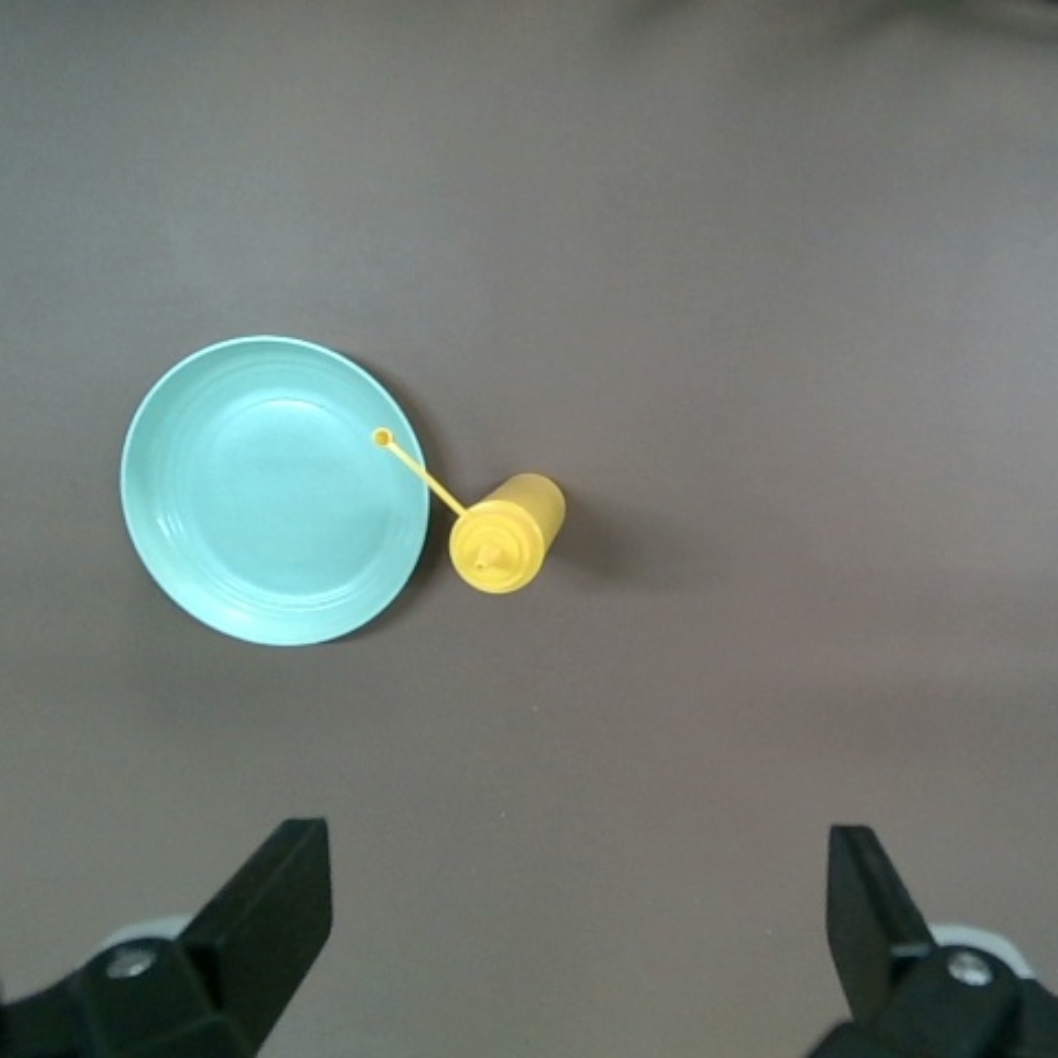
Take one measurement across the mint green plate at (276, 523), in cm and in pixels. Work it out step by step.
Real size ≈ 19.8 cm
Edge pixels: (275, 338), (275, 644)
Size in pixels = 644 − 338 = 306 px
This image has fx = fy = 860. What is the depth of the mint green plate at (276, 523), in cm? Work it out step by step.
Distance from the camera = focal length × real size ÷ size in pixels = 860 × 19.8 ÷ 306 = 55.6 cm
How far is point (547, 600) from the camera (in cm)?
57.7
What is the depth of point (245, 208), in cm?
53.8
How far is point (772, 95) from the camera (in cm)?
52.5
